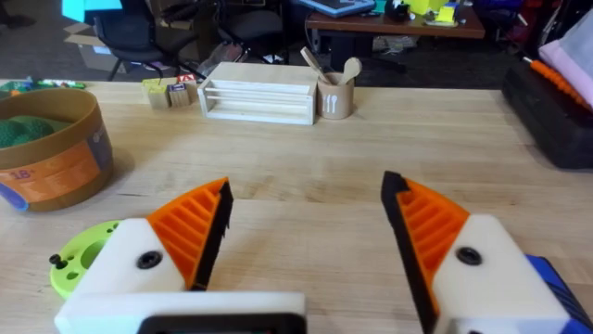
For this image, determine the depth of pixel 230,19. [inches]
Around 95.5 in.
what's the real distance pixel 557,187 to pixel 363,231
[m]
Around 0.265 m.
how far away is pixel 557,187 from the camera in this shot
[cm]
Around 43.1 cm.
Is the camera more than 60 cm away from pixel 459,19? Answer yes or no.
Yes.
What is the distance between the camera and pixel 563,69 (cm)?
Around 48.9 cm.
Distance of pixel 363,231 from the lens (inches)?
Around 14.9 in.
